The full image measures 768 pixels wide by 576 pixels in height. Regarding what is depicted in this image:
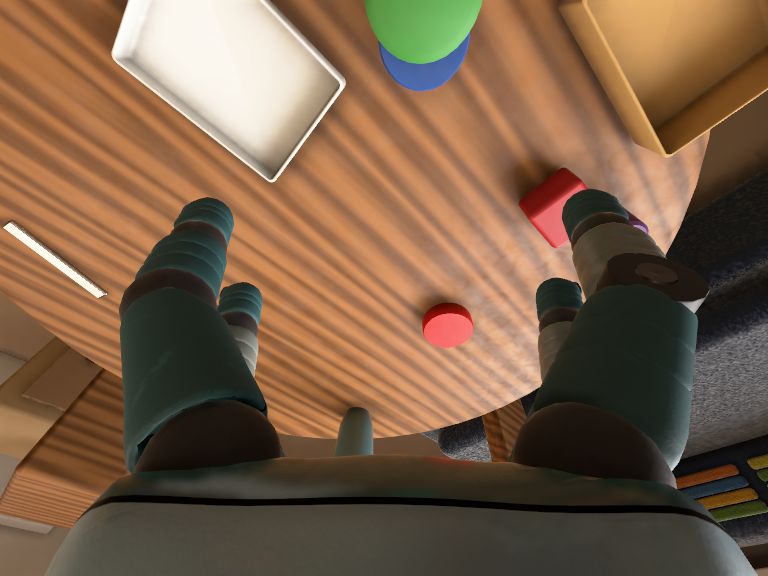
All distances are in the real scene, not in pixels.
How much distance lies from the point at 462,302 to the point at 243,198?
0.431 metres

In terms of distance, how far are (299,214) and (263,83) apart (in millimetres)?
183

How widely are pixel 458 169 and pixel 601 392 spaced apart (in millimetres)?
479

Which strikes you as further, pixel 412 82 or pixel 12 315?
pixel 12 315

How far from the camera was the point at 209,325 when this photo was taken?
62 mm

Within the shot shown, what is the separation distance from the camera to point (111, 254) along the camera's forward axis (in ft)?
1.933

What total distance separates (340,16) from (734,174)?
5.393ft

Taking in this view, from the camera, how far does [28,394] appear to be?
1.317 meters

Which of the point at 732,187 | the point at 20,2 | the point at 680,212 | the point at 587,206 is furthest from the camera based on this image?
the point at 732,187

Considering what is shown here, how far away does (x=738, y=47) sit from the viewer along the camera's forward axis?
38.0 centimetres

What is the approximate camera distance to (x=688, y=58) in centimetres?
38.7

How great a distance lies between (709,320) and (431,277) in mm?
1061

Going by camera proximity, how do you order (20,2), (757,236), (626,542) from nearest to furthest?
(626,542) → (20,2) → (757,236)

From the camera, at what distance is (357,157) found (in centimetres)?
47.2

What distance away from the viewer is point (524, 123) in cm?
43.9

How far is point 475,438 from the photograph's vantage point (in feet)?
4.804

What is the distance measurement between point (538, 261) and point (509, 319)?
142 mm

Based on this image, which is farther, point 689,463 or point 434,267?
point 689,463

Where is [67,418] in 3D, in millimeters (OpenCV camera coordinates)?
(-919, 379, 944)

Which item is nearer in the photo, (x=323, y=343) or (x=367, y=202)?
(x=367, y=202)

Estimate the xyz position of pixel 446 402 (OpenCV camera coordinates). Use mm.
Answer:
(163, 299, 849)

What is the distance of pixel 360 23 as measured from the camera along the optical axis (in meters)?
0.379

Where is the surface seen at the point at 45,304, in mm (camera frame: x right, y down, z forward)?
(-699, 34, 671)
